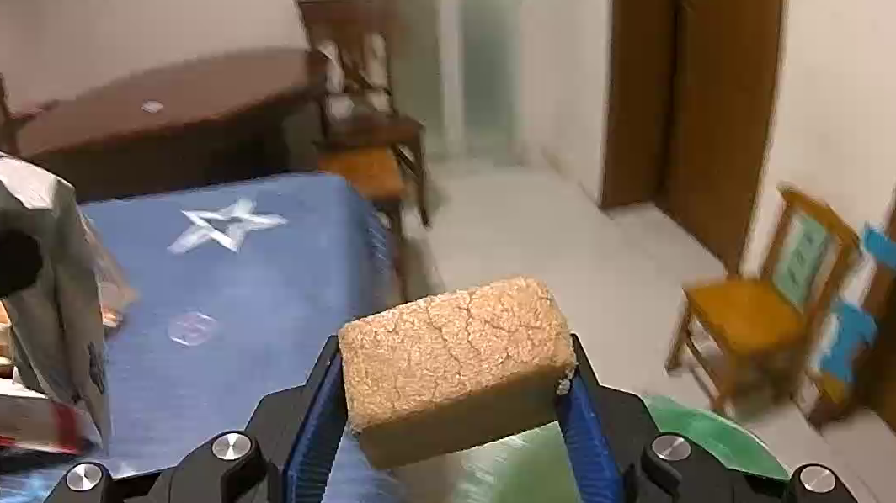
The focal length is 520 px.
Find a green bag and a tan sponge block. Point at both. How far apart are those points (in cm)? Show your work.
Green bag: at (516, 501), depth ≈ 35.1 cm
Tan sponge block: at (450, 372), depth ≈ 9.9 cm
Difference in the image plane ≈ 19.6 cm
Depth difference = 35.1 − 9.9 = 25.2 cm
Straight-line distance = √(difference in the image plane² + depth difference²) = √(19.6² + 25.2²) = 31.9 cm
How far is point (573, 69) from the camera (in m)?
2.349
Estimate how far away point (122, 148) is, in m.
1.100
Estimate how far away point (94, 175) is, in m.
1.119
